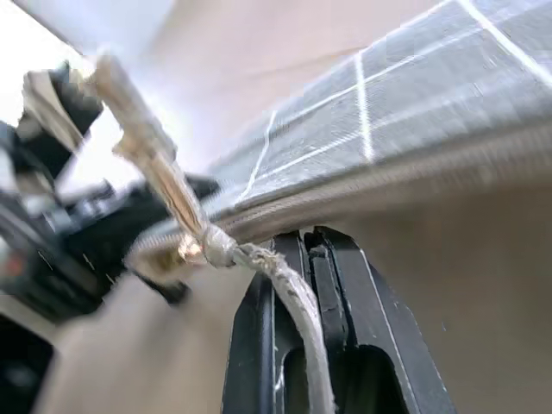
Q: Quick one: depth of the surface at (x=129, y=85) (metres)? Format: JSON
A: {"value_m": 0.072}
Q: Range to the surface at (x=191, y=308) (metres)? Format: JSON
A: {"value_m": 0.186}
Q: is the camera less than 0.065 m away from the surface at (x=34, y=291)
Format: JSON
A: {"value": false}
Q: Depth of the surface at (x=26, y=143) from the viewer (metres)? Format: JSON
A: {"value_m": 0.153}
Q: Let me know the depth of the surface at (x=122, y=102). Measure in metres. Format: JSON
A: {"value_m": 0.070}
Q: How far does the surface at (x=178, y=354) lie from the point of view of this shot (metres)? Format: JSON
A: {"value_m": 0.176}
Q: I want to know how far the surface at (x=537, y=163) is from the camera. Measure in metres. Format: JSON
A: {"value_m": 0.061}
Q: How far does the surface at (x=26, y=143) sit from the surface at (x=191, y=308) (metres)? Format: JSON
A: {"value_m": 0.113}
